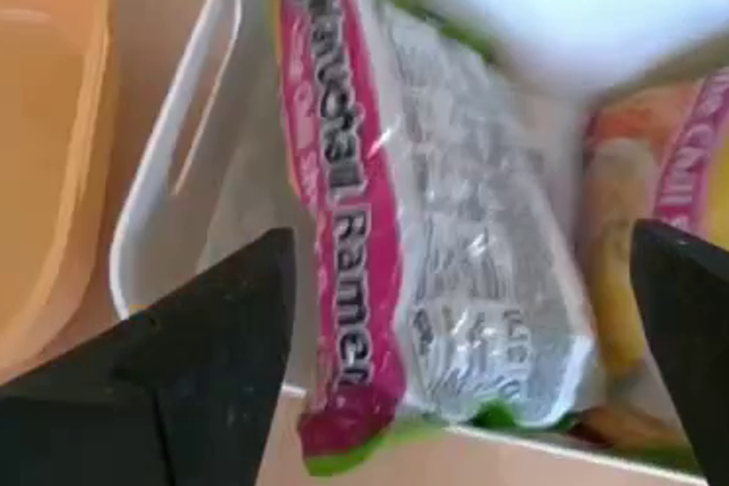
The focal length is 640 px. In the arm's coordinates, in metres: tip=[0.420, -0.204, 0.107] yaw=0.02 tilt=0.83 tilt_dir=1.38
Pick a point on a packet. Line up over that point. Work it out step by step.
Packet: pixel (458, 330)
Spot straight below the gripper: (402, 310)
Gap right in the picture ≈ 0.016 m
Gap up in the picture ≈ -0.003 m
Picture right, in the arm's axes = (cos(yaw), sin(yaw)) = (cos(0.02), sin(0.02)) = (1.000, 0.020)
Picture up, in the arm's axes = (-sin(yaw), cos(yaw)) = (-0.020, 1.000)
Move = gap right * picture right + gap up * picture up = 0.016 * (1.000, 0.020) + (-0.003) * (-0.020, 1.000) = (0.016, -0.003) m
New position = tip + move = (0.420, -0.204) + (0.016, -0.003) = (0.436, -0.207) m
Distance to move = sqrt(0.016^2 + (-0.003)^2) = 0.016 m
Lined up already (within 0.02 m)? 0.016 < 0.02, so yes
